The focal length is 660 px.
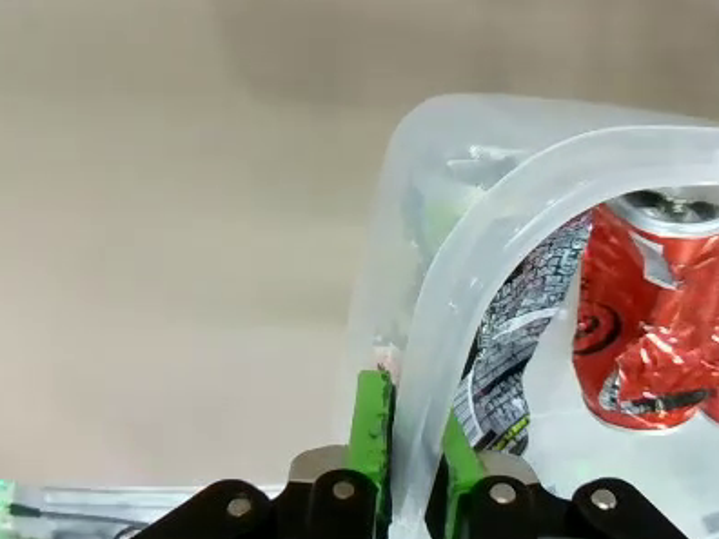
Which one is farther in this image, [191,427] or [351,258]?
[191,427]

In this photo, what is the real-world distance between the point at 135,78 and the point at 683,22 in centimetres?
31.1

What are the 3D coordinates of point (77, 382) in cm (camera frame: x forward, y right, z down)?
(38.6, -17.8, 7.1)

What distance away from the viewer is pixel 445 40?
1.048 ft

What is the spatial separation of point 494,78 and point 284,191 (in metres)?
0.13

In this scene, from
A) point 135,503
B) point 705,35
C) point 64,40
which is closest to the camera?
point 64,40

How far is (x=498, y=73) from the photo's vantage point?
0.34m

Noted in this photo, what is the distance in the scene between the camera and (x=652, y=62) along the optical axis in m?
0.35

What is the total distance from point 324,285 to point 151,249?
0.340ft

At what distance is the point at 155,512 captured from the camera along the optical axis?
69.2 centimetres

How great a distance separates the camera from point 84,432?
0.41 metres

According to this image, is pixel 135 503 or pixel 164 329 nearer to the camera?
pixel 164 329

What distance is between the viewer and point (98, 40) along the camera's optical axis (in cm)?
27.7

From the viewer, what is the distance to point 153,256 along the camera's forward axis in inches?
13.79

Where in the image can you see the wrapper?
(523, 329)

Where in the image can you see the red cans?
[658, 302]

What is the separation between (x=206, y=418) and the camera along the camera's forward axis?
43.1cm

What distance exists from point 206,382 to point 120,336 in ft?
0.21

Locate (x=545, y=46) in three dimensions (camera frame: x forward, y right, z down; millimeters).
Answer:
(334, 101, -121)
